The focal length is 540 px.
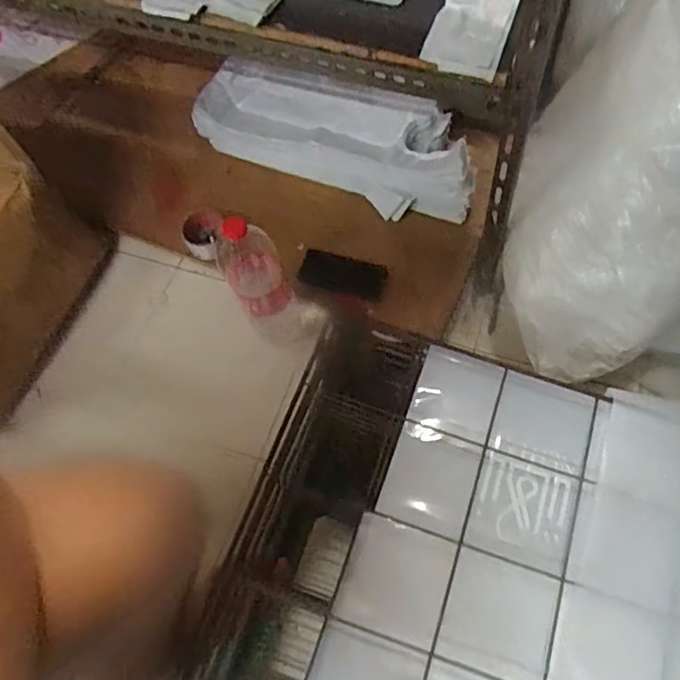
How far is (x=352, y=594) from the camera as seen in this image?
519mm

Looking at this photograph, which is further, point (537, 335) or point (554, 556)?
point (537, 335)

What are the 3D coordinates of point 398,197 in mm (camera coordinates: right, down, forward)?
(124, -275, 1032)

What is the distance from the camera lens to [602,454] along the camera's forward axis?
524 mm

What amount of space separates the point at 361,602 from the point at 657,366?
0.663m

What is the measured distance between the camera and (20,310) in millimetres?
966

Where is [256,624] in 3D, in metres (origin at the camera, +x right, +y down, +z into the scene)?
(-0.100, 0.368, 0.713)

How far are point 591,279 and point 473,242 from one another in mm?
289

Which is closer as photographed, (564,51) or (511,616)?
(511,616)

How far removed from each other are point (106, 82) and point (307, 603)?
1125 millimetres

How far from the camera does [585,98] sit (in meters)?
0.718

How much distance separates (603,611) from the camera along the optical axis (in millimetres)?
475

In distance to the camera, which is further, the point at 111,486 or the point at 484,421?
the point at 484,421

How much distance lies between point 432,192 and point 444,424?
584 mm

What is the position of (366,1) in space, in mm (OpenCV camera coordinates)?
(39, -407, 645)

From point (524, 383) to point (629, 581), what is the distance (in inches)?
8.57

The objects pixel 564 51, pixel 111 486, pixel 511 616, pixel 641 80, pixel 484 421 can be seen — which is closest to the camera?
pixel 111 486

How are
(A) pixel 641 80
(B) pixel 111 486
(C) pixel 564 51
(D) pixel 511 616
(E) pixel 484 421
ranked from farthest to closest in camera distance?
(C) pixel 564 51, (A) pixel 641 80, (E) pixel 484 421, (D) pixel 511 616, (B) pixel 111 486

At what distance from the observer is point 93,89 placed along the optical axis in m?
1.231

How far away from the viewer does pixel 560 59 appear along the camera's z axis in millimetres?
959

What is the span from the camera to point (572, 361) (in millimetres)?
810

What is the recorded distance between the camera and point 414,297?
1.012 m

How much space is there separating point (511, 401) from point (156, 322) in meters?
0.750
